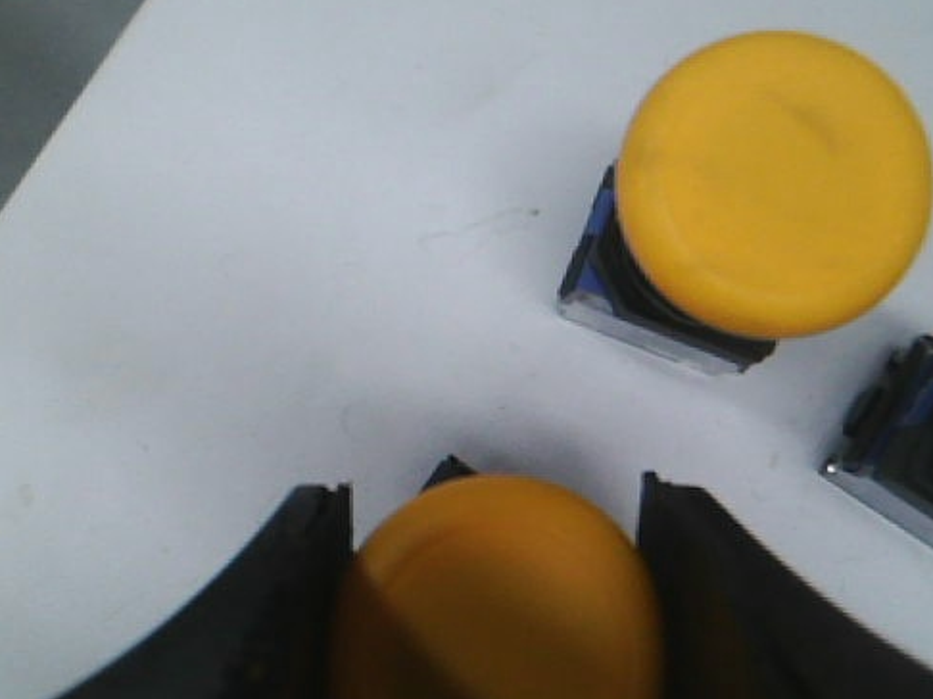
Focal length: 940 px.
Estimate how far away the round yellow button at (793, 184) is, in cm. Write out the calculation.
True size ~ 3.8 cm
Edge pixels: (617, 184), (932, 184)
Apparent size = 932 - 617 = 315 px
Distance = focal length * true size / apparent size = 940 * 3.8 / 315 = 11.3 cm
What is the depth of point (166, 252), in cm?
18.7
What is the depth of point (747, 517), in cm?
18.4
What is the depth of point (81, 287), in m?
0.186
